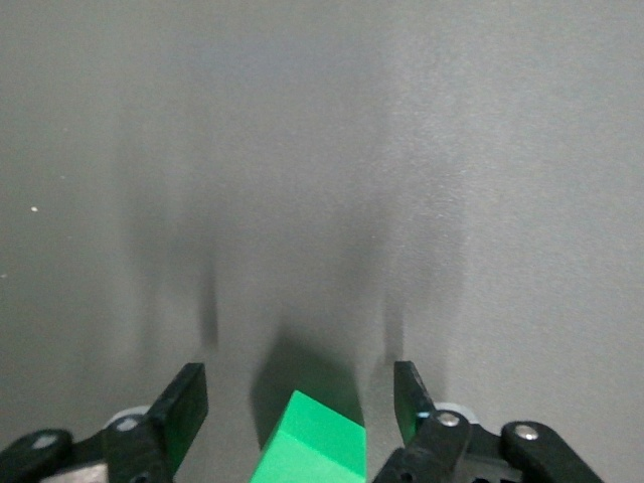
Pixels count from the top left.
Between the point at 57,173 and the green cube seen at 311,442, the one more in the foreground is the green cube seen at 311,442.
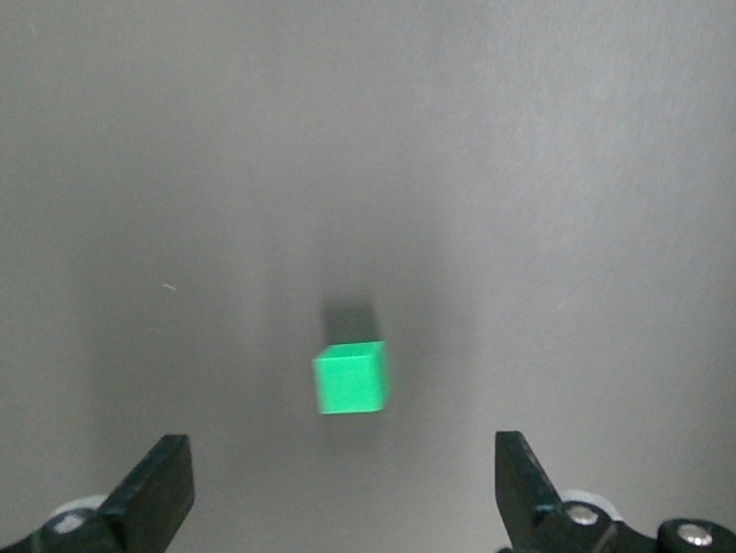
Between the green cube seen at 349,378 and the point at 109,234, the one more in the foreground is the green cube seen at 349,378.
